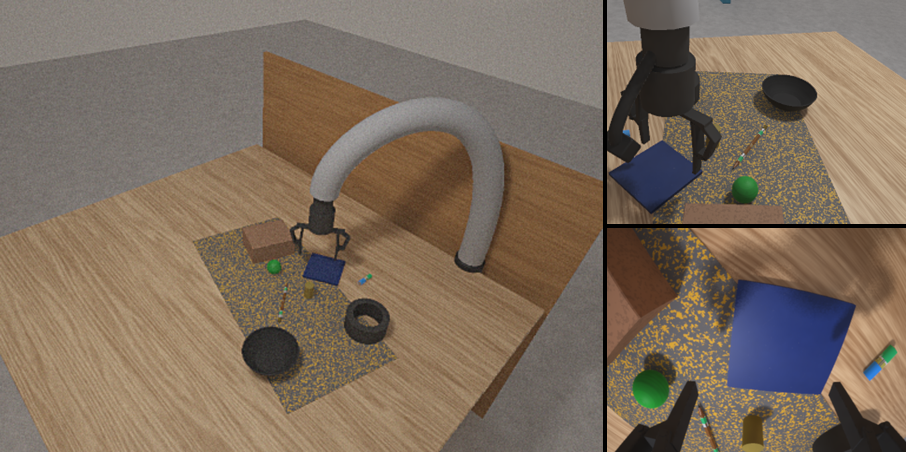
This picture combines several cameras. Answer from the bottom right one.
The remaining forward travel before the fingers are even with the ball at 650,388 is 2cm.
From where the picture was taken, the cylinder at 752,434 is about 18cm away.
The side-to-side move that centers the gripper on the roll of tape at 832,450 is 11cm right.
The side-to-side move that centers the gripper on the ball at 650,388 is 11cm left.
